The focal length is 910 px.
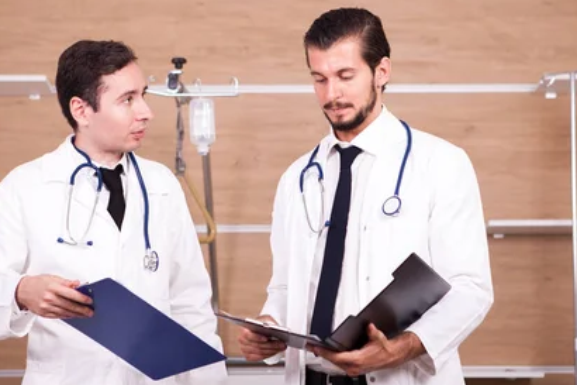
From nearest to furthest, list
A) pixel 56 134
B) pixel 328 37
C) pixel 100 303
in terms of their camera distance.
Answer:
pixel 100 303
pixel 328 37
pixel 56 134

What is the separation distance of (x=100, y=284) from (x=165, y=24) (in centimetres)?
222

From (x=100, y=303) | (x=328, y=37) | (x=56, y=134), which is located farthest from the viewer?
(x=56, y=134)

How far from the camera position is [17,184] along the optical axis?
7.18ft

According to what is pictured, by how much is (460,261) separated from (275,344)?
46cm

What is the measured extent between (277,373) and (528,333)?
1.16 m

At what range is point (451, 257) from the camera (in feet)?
6.55

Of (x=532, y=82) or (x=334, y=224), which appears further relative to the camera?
(x=532, y=82)

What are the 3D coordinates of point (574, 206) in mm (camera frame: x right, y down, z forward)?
(1064, 52, 3418)

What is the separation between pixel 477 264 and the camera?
1.99 m

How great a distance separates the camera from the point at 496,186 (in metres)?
3.77

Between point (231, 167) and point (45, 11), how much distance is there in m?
1.01

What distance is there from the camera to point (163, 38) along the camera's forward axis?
3.80 metres

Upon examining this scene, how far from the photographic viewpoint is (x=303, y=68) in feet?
12.4

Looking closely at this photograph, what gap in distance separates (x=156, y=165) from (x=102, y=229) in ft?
0.87

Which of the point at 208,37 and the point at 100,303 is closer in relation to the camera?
the point at 100,303

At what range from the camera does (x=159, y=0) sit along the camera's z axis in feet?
12.5

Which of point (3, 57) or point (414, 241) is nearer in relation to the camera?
point (414, 241)

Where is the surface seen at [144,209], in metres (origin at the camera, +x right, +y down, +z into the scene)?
(-0.35, 0.04, 2.22)

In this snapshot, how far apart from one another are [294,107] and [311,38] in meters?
1.61

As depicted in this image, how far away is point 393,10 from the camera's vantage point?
3.81m

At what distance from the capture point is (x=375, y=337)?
1.83 m

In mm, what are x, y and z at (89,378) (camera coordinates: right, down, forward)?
(-450, 420, 2069)
